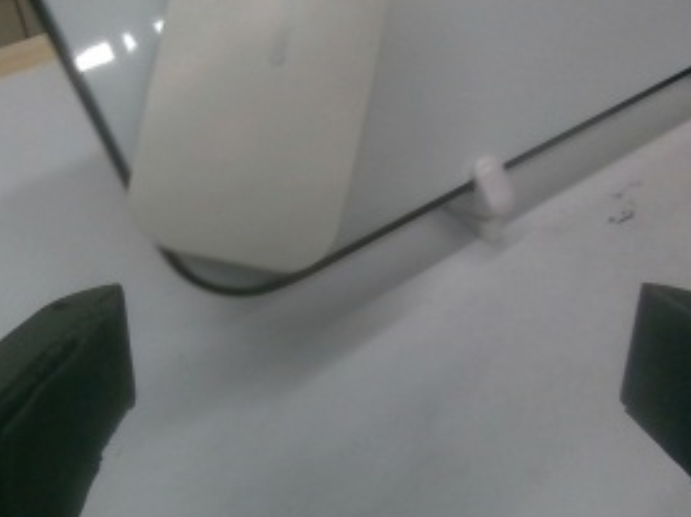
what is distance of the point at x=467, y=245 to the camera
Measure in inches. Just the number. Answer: 9.1
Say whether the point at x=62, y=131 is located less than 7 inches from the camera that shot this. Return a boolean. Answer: False
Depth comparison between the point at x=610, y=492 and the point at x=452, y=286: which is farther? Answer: point at x=452, y=286
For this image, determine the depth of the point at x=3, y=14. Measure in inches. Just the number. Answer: 45.9
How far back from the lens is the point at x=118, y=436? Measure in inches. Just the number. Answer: 7.2
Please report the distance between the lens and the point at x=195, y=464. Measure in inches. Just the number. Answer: 6.9
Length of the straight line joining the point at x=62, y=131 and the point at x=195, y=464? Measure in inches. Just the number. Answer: 8.4
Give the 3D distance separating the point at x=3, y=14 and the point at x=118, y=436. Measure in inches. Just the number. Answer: 52.1
